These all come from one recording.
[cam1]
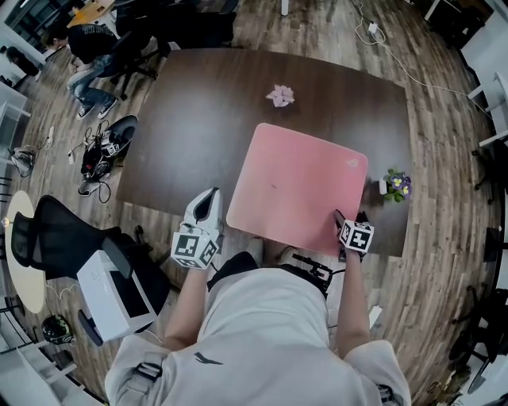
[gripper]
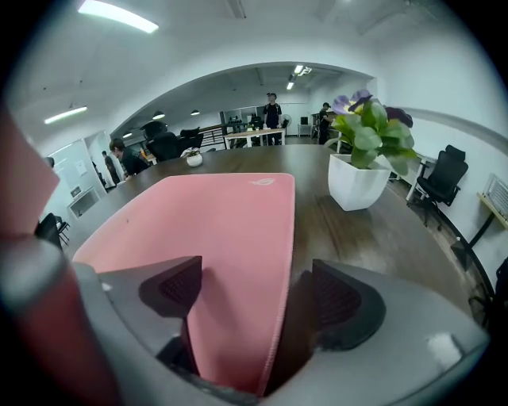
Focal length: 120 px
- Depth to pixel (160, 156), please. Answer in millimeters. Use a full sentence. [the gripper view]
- The distance from the camera to pixel (160, 156) comes out to 1039 millimetres.
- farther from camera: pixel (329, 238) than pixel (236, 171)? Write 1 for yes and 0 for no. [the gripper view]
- 0
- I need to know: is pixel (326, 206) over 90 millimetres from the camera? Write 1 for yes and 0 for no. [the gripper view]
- 1
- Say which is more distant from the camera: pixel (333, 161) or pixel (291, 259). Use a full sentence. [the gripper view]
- Ranking pixel (333, 161) and pixel (291, 259) by depth, the farther comes out as pixel (333, 161).
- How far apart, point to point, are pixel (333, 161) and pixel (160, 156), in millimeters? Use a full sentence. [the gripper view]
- The actual distance between pixel (333, 161) and pixel (160, 156) is close to 1517 millimetres.
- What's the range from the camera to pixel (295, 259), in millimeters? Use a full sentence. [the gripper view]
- The estimated depth of pixel (295, 259) from the camera is 109 millimetres.
